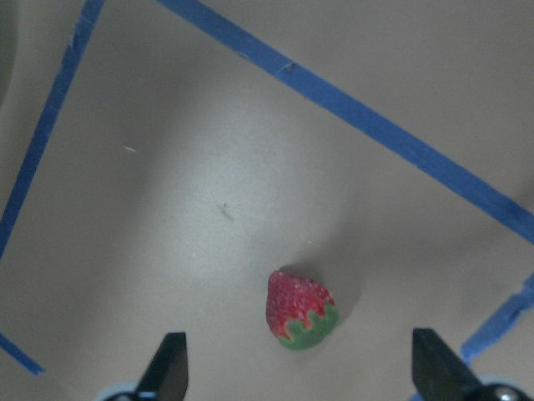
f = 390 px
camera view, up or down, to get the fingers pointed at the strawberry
up
